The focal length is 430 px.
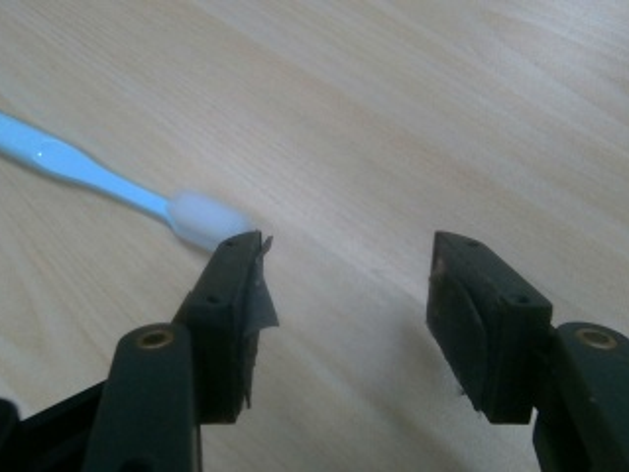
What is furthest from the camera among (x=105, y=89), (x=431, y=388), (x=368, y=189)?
(x=105, y=89)

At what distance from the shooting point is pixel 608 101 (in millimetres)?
152

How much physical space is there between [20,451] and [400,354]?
94 mm

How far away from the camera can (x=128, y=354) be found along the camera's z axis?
0.203ft

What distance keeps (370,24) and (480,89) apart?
5.2 centimetres

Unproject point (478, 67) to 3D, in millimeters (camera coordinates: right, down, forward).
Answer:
(61, -63, 160)

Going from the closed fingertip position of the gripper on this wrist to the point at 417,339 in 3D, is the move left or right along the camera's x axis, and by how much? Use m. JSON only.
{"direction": "right", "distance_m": 0.023}

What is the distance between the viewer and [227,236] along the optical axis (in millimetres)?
136

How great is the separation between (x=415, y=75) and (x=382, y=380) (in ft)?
0.362

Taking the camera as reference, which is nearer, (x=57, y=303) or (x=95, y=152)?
(x=57, y=303)

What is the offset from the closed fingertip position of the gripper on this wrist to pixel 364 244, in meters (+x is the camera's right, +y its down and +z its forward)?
(0.009, -0.006, 0.024)

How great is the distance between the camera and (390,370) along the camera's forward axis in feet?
0.398

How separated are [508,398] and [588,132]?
4.50 inches

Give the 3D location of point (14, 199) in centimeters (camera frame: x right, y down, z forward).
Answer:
(-10.7, -1.3, 15.0)

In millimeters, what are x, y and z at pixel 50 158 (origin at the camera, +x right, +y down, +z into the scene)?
(-93, -27, 148)

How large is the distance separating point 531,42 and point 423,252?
98 mm

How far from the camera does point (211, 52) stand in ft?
0.560

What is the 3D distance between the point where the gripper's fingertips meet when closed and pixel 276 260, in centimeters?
3.0

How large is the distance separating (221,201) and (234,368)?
0.082m

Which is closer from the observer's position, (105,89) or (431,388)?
(431,388)

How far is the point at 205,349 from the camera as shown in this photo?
70 mm

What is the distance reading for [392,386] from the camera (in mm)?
120

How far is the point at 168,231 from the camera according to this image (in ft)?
0.465

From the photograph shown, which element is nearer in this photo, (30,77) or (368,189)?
(368,189)

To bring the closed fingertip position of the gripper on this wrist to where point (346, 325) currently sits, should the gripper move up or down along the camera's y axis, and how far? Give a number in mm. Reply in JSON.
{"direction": "down", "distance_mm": 18}

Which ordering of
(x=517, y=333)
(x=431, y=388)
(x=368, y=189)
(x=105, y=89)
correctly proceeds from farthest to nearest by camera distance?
(x=105, y=89)
(x=368, y=189)
(x=431, y=388)
(x=517, y=333)

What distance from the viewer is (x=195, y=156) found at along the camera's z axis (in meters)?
0.152
